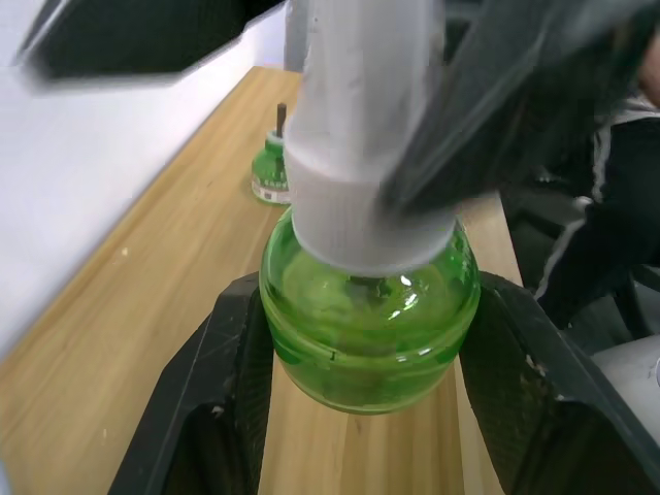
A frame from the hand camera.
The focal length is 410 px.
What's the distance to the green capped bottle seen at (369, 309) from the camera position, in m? It's about 0.066 m away.
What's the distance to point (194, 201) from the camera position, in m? It's about 0.295 m away.
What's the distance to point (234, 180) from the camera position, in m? It's about 0.322 m away.
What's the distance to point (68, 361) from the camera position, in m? It's about 0.197 m away.
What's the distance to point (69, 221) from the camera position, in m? It's about 0.228 m away.
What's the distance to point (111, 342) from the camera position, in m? It's about 0.206 m away.
